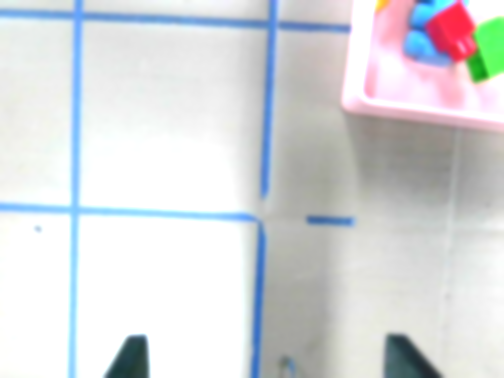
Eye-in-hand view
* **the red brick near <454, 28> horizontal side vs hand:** Right
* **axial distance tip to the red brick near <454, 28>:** 28 cm
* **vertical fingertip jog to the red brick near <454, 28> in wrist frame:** Up by 21 cm
